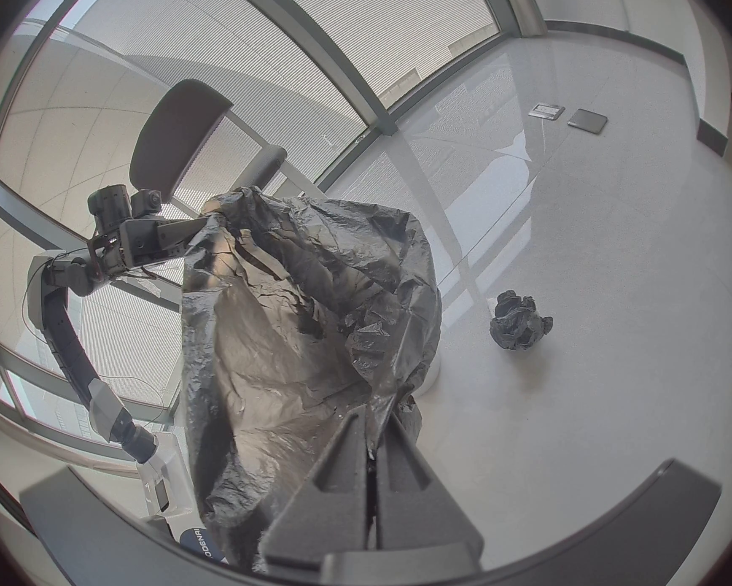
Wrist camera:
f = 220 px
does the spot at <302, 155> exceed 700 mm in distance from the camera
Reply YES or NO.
YES
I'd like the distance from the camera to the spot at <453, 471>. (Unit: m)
roughly 0.357 m
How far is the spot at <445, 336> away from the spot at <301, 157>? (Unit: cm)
roughly 113.5 cm
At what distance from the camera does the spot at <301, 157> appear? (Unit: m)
roughly 1.042 m
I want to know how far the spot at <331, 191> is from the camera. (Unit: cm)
roughly 111.7 cm
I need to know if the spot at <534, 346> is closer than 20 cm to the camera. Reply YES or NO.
NO
